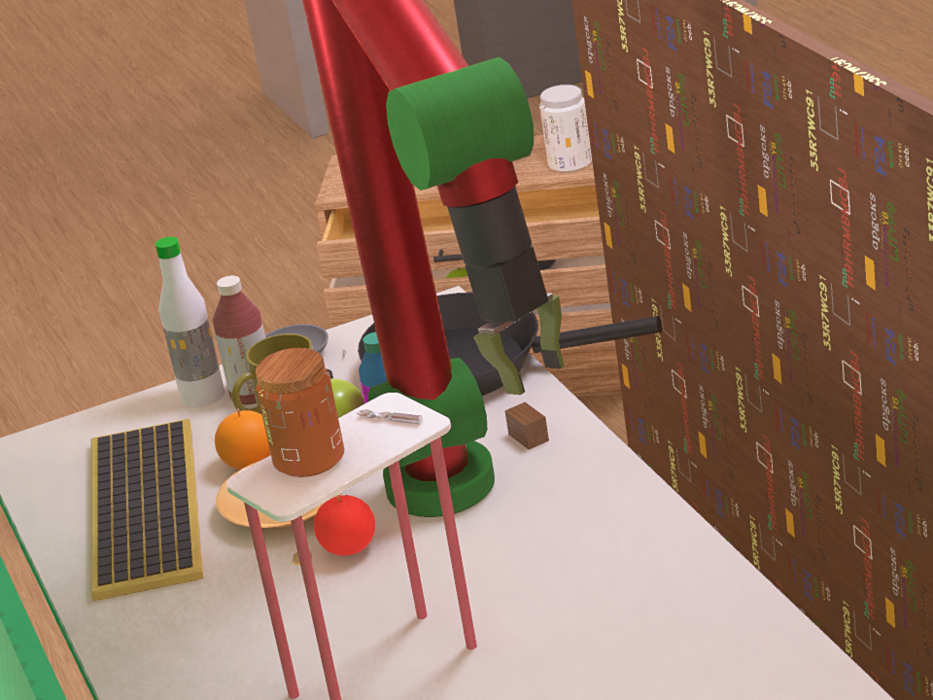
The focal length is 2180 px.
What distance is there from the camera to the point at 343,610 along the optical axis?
7.990ft

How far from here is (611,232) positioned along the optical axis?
3115mm

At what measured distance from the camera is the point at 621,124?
2.96 m

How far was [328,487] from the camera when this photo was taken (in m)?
2.14

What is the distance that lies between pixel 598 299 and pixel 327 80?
61.60 inches

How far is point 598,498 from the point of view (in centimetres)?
255.8

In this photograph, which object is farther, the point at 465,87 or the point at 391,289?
the point at 391,289

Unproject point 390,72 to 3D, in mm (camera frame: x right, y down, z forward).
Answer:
(-75, -271, 2126)

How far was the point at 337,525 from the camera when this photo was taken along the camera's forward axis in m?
2.49

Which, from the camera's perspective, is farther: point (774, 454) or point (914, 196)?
point (774, 454)

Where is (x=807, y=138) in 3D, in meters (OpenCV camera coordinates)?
(0.386, -0.240, 2.470)

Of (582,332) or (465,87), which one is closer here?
(465,87)

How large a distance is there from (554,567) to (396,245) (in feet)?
1.32

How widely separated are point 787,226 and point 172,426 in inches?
32.76

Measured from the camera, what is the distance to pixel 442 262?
3894 mm

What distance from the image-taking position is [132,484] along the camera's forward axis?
8.865 feet

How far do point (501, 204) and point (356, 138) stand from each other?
365 millimetres

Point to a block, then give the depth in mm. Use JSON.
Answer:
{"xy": [527, 425], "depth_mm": 2657}
